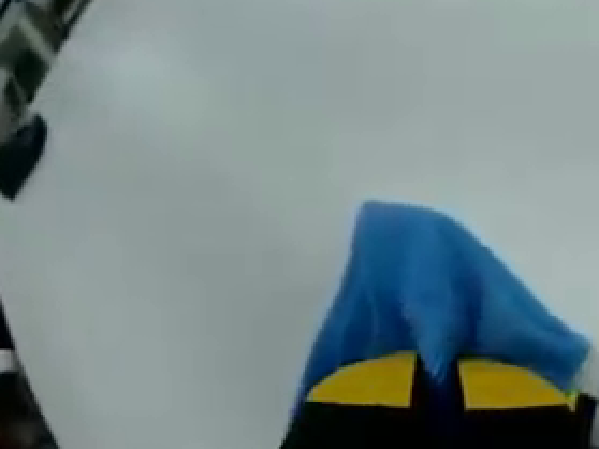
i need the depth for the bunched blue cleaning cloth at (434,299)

10.7 cm

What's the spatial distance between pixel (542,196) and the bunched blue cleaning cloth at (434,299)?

5.8 cm

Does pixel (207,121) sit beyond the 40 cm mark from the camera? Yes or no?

no

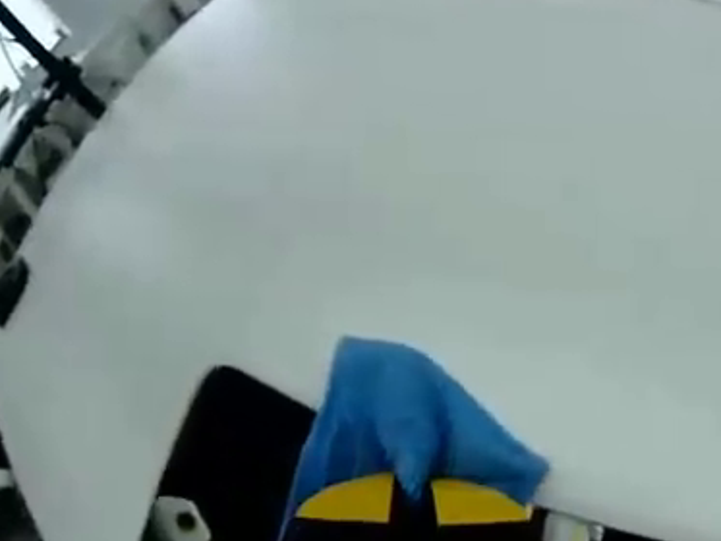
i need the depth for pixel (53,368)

26.0 cm

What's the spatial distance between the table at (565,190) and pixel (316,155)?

13.8 cm

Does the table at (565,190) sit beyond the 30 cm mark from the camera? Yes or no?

no

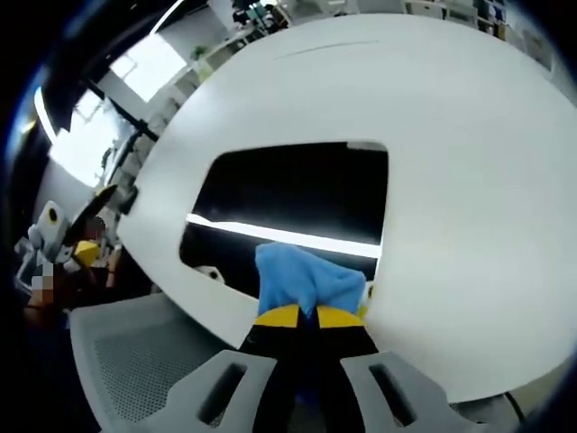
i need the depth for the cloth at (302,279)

10.9 cm

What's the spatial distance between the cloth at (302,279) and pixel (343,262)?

3.6 cm

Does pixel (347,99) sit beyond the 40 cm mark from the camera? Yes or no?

no

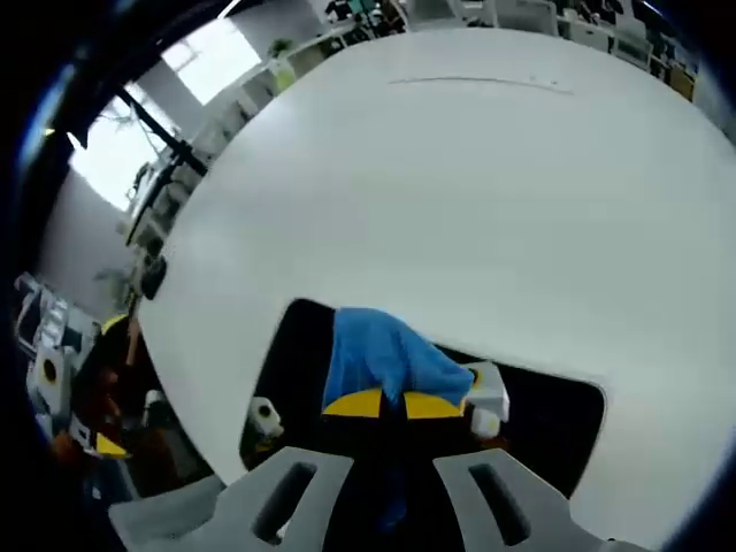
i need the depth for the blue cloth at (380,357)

11.0 cm

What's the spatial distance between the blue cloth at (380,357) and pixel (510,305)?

8.2 cm

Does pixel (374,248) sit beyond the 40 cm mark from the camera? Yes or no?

no

